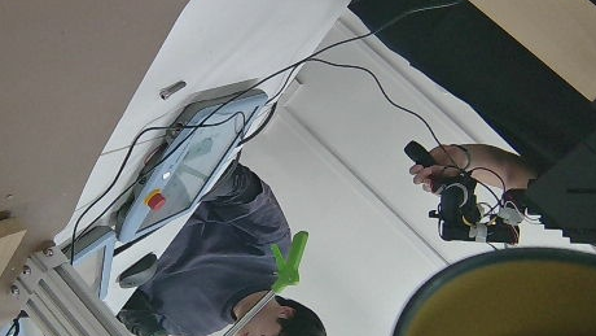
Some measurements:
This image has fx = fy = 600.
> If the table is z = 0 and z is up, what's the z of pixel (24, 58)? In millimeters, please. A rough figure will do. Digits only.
0
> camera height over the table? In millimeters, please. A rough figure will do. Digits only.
209
